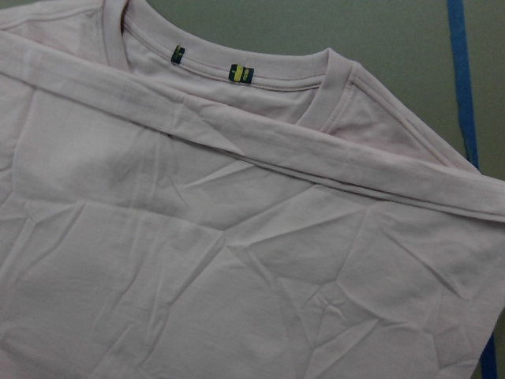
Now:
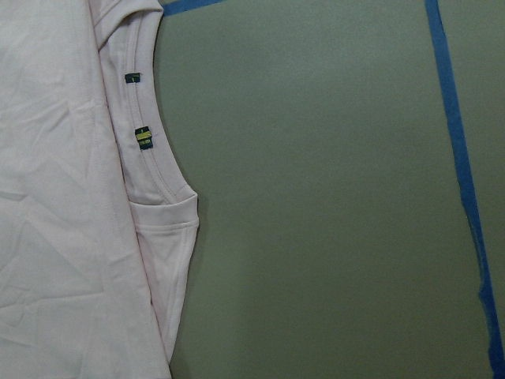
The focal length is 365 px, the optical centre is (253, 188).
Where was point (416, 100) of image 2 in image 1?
[419, 13]
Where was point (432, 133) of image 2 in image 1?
[433, 49]
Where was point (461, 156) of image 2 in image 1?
[462, 75]
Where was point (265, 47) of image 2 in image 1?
out of view
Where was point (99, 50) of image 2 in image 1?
out of view
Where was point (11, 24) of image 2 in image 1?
out of view
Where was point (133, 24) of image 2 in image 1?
out of view
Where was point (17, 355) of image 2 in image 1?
out of view
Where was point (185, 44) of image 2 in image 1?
out of view
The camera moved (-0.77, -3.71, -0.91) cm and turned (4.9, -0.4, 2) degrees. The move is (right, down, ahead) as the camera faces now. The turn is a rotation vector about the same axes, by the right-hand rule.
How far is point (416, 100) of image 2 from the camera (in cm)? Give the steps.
Match in image 1: (419, 13)
Lens distortion: small
Corrected for the turn = (419, 13) rotated by (-4.9, 0.4, -2) degrees = (410, 44)
Shift in y = 44 - 100 = -56 px
Pixels from centre = 44 - 188 = -144 px
Depth = (focal length * move down - pixels from centre * move ahead) / shift = (365 * (-3.71) - (-144) * (-0.91)) / (-56) = (-1354.15 - 131.04) / (-56) = -1485.19 / (-56) = 26.5 cm
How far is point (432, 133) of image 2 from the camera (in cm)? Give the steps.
Match in image 1: (433, 49)
Lens distortion: small
Corrected for the turn = (433, 49) rotated by (-4.9, 0.4, -2) degrees = (427, 77)
Shift in y = 77 - 133 = -56 px
Pixels from centre = 77 - 188 = -111 px
Depth = (focal length * move down - pixels from centre * move ahead) / shift = (365 * (-3.71) - (-111) * (-0.91)) / (-56) = (-1354.15 - 101.01) / (-56) = -1455.16 / (-56) = 26.0 cm
